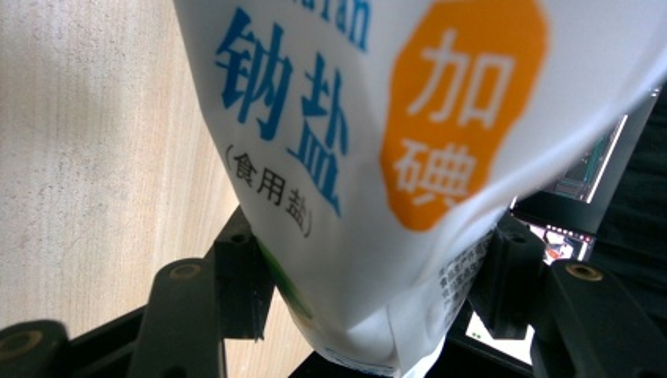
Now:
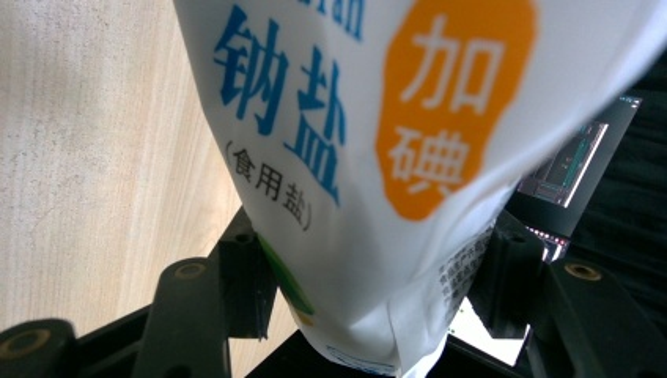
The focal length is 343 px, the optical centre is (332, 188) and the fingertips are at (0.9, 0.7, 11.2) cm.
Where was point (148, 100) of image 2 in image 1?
[165, 124]
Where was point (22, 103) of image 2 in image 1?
[47, 137]
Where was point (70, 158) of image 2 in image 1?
[93, 187]
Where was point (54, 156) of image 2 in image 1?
[78, 187]
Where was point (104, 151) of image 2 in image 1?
[125, 178]
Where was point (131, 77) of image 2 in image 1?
[148, 104]
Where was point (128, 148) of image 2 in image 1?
[148, 174]
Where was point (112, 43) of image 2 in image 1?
[129, 72]
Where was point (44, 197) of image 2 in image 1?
[71, 228]
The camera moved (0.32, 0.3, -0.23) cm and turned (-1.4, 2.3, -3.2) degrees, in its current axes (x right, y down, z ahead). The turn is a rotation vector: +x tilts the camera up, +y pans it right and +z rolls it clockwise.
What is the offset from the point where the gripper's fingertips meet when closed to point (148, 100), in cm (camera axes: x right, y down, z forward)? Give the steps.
Match in image 1: (165, 124)
Lens distortion: small
With the camera's turn undone = (165, 124) rotated by (1.4, -2.3, 3.2) degrees = (151, 104)
Parallax in y = 104 - 100 = 4 px, too small to triangulate
Estimated depth ≈ 17.2 cm
Right of the camera = (x - centre x) · depth / focal length = (148 - 332) · 17.2 / 343 = -9.2 cm
Down from the camera = (y - centre y) · depth / focal length = (100 - 188) · 17.2 / 343 = -4.4 cm
From the fingertips = (right, down, depth) - fingertips = (-9.2, -4.4, 17.2) - (0.9, 0.7, 11.2) = (-10.1, -5.1, 6.0) cm
Between the fingers? no
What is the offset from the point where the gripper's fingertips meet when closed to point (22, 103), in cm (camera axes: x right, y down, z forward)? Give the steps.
Match in image 1: (47, 137)
Lens distortion: small
With the camera's turn undone = (47, 137) rotated by (1.4, -2.3, 3.2) degrees = (25, 110)
Parallax in y = 110 - 103 = 7 px, too small to triangulate
Estimated depth ≈ 12.9 cm
Right of the camera = (x - centre x) · depth / focal length = (22 - 332) · 12.9 / 343 = -11.7 cm
Down from the camera = (y - centre y) · depth / focal length = (103 - 188) · 12.9 / 343 = -3.2 cm
From the fingertips = (right, down, depth) - fingertips = (-11.7, -3.2, 12.9) - (0.9, 0.7, 11.2) = (-12.6, -3.9, 1.7) cm
Between the fingers? no
